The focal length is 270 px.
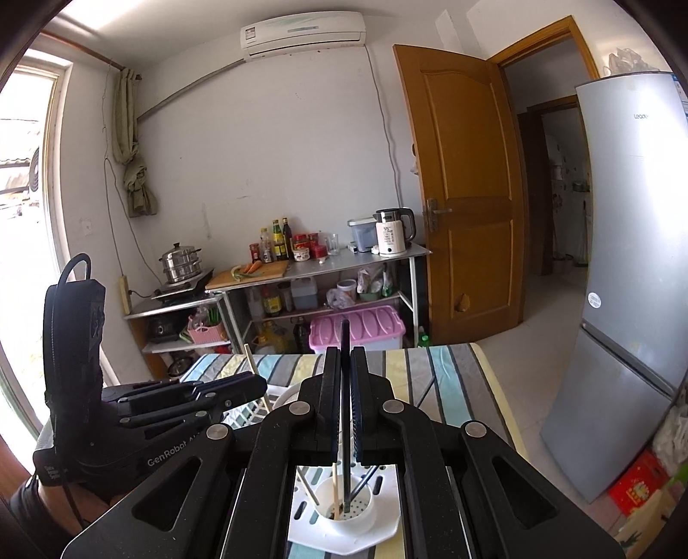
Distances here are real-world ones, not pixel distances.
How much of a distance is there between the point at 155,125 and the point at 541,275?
159.15 inches

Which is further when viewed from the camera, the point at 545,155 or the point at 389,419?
the point at 545,155

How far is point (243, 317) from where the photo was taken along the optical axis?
1.505 m

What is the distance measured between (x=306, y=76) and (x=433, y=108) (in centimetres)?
87.2

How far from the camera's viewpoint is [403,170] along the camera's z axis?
5.300 ft

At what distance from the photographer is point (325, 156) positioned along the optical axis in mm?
1544

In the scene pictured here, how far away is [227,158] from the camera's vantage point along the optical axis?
4.853 ft

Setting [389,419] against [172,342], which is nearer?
[389,419]

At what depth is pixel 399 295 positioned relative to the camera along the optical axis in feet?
5.508

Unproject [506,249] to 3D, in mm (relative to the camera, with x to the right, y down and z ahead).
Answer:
(1083, -261, 1488)

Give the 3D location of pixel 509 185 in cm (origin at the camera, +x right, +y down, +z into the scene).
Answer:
(106.9, -66.1, 134.7)

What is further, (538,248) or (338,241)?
(538,248)

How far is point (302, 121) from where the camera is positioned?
57.24 inches

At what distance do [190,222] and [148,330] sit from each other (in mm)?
795

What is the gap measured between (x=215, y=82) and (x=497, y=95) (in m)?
1.901

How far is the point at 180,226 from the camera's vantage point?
5.150 ft

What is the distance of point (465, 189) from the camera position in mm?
1331

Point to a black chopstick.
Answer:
[345, 379]
